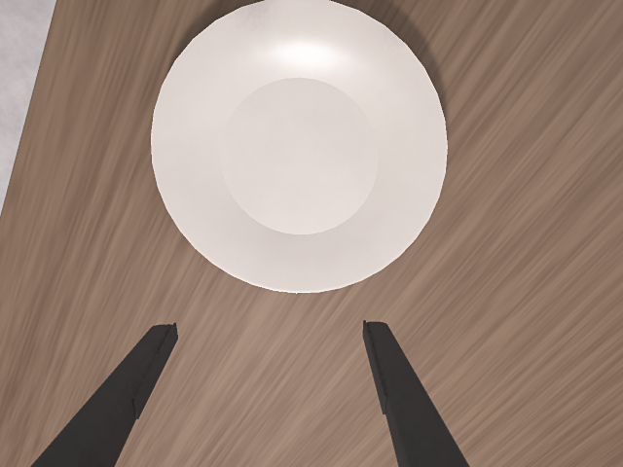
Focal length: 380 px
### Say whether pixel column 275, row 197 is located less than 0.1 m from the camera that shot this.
no

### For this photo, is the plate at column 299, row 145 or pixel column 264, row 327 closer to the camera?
the plate at column 299, row 145

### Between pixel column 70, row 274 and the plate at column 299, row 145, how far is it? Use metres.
0.191 m

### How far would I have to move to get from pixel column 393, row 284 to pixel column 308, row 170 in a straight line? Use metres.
0.102 m

